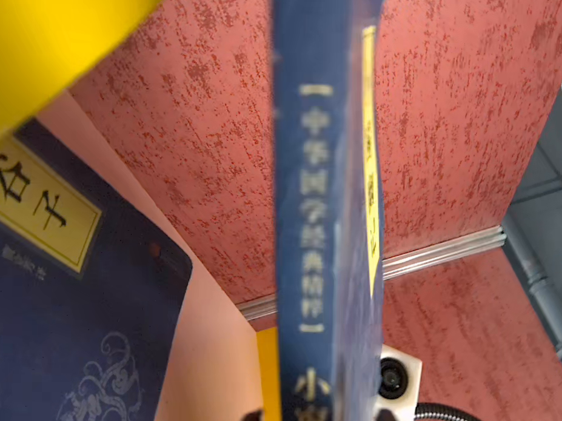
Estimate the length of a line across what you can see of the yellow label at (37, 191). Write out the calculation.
True size ≈ 2.8 cm
Edge pixels: (11, 229), (52, 171)
Apparent size = √((52 − 11)² + (229 − 171)²) = 71 px
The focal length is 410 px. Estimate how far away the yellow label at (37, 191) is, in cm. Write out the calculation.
Distance = focal length × true size ÷ apparent size = 410 × 2.8 ÷ 71 = 16.2 cm
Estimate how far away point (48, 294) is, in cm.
16.2
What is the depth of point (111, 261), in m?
0.198
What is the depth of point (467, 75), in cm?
57.2
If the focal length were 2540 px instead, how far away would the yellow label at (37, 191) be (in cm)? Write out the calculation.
Distance = focal length × true size ÷ apparent size = 2540 × 2.8 ÷ 71 = 100.2 cm
